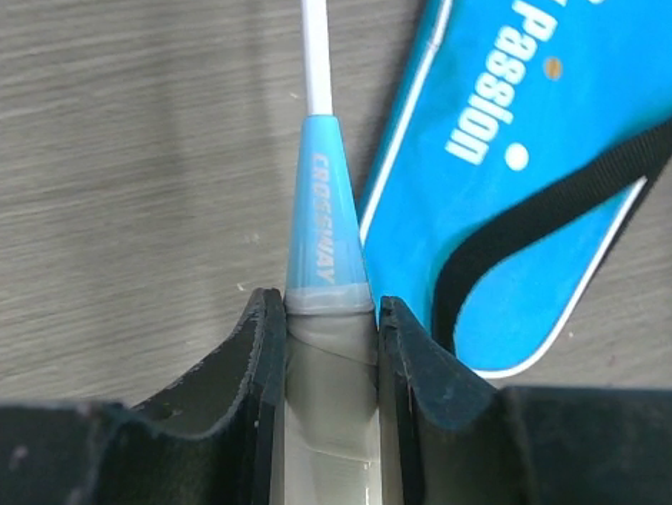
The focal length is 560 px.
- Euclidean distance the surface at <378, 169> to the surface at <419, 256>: 4.0 cm
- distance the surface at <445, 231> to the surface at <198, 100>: 11.4 cm
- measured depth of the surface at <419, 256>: 23.3 cm
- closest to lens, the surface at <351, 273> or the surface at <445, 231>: the surface at <351, 273>
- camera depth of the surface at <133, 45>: 21.9 cm
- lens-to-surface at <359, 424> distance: 13.6 cm
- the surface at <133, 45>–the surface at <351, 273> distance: 14.4 cm
